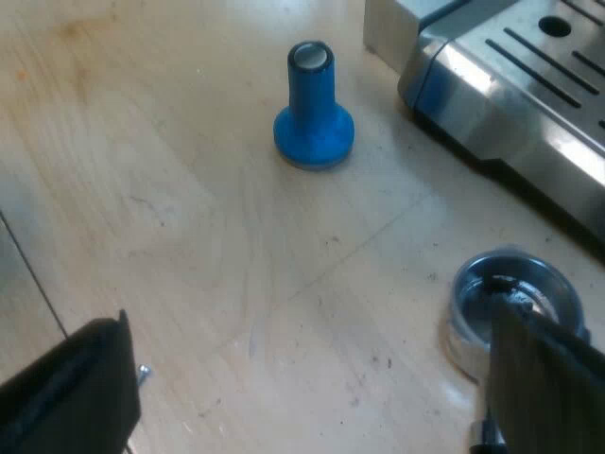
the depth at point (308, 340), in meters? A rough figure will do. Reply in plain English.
The depth of point (308, 340) is 0.30 m.
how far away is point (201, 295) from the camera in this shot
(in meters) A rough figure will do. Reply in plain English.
The camera sees point (201, 295) at a depth of 0.31 m.
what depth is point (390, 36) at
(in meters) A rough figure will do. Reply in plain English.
Point (390, 36) lies at roughly 0.38 m from the camera.
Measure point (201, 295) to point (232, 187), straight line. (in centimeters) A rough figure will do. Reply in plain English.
The distance separating point (201, 295) and point (232, 187) is roughly 7 cm.
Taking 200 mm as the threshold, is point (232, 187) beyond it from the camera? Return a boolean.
true
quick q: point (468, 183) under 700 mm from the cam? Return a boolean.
true
